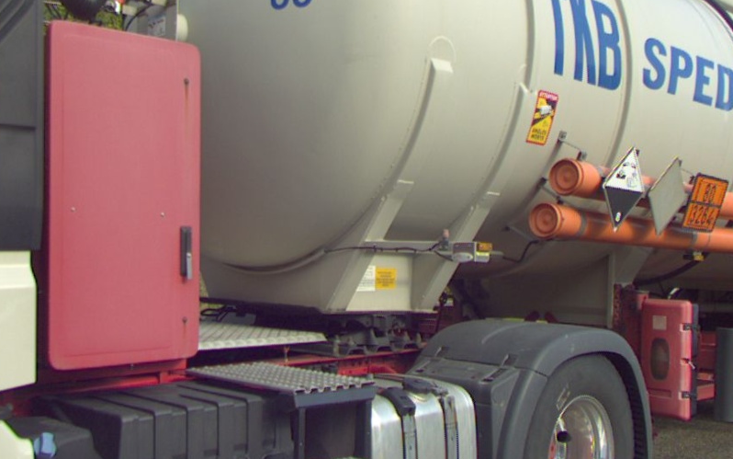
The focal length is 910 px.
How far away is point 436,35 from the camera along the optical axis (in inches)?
154

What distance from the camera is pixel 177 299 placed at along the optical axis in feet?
10.2

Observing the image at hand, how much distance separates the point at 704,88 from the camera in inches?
225

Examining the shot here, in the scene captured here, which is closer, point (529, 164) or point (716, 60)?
point (529, 164)

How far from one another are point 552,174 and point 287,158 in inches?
55.1

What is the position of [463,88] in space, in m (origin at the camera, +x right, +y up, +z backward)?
(0.41, 0.59, -4.10)

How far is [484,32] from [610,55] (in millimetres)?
1065

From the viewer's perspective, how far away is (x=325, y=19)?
3.81 metres

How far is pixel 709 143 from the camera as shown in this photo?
5841 mm

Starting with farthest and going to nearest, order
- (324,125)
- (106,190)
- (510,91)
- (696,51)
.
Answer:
1. (696,51)
2. (510,91)
3. (324,125)
4. (106,190)

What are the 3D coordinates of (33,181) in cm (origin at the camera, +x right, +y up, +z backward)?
(-110, 15, -290)

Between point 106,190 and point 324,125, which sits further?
point 324,125

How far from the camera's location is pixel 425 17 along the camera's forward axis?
3.85 m

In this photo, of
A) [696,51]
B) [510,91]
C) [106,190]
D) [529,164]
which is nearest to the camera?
[106,190]

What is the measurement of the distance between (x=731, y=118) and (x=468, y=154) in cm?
245

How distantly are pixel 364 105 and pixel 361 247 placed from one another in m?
0.68

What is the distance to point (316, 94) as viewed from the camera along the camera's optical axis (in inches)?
152

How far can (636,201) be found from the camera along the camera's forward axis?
15.4 feet

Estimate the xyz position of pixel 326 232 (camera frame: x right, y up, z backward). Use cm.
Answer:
(-19, -1, -416)

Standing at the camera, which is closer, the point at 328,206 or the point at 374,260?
the point at 328,206

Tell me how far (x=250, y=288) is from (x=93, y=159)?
1.97m

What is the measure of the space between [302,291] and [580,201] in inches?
66.3

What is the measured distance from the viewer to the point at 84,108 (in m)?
2.81
